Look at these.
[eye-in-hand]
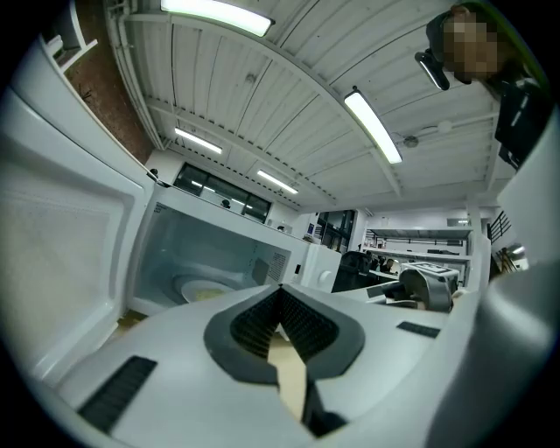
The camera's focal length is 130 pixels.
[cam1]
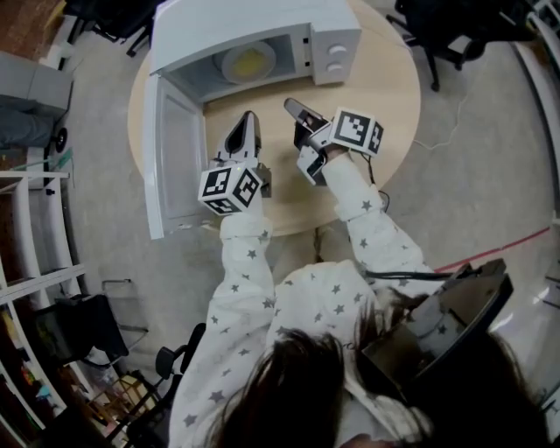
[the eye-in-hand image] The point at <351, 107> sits 107.0 cm from the camera.
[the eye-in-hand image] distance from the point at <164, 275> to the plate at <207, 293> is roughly 13.7 cm
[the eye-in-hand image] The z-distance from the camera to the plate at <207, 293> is 26.4 cm.
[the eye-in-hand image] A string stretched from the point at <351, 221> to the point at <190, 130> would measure 524.2 cm.
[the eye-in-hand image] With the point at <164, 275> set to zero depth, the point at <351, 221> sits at 387.4 cm.
